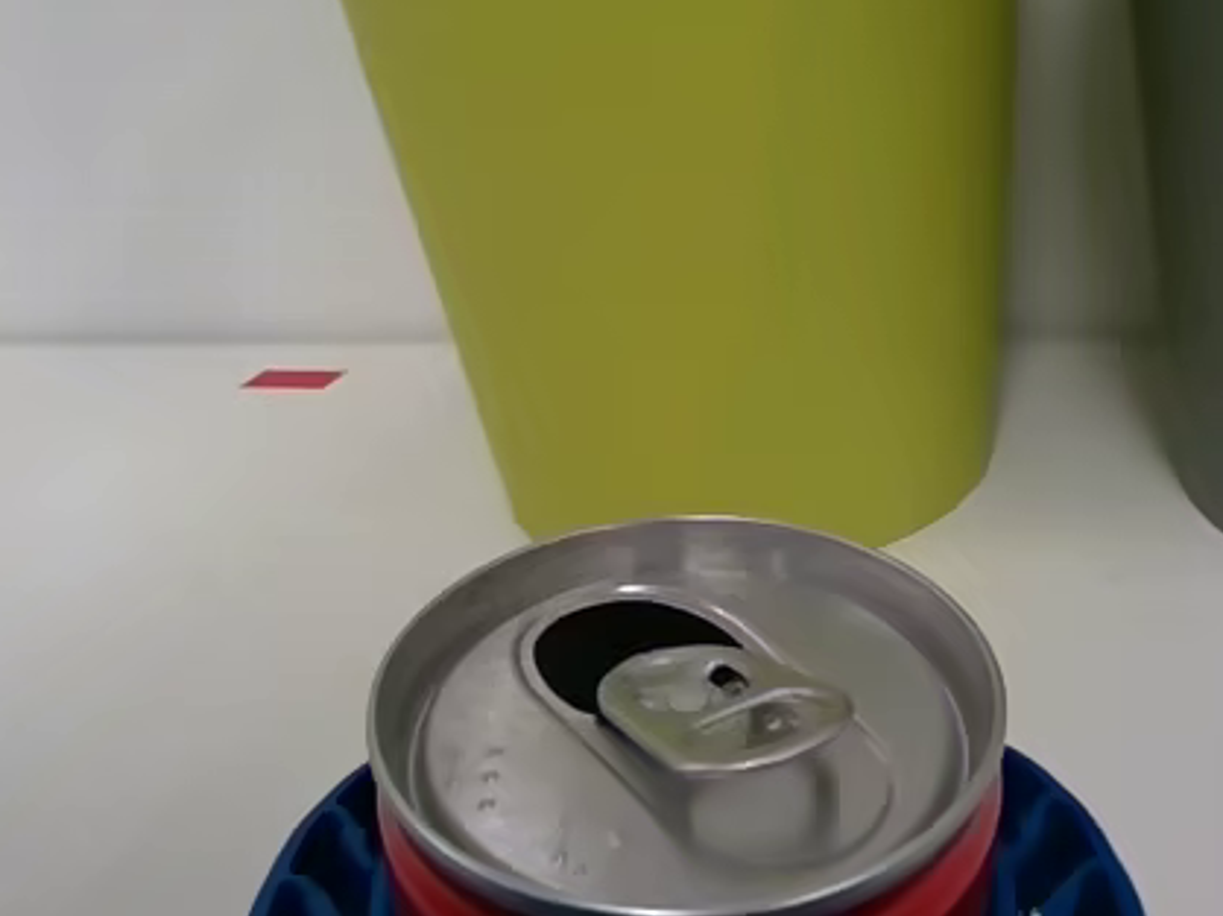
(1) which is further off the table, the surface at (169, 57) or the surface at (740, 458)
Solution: the surface at (169, 57)
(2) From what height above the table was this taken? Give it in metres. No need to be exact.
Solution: ~0.17m
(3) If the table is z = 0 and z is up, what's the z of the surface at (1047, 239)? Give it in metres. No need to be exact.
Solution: ~0.04m
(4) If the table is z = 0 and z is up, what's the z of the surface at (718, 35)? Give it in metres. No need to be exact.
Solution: ~0.14m
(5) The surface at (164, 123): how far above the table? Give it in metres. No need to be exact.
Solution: ~0.11m
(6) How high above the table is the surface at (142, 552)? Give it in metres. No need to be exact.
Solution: ~0.00m
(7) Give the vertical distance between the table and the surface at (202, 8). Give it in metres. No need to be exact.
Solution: ~0.16m
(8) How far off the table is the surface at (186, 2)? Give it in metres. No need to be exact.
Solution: ~0.16m
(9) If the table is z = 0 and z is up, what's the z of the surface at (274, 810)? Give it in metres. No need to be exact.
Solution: ~0.00m
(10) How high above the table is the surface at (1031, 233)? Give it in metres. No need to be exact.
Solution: ~0.04m
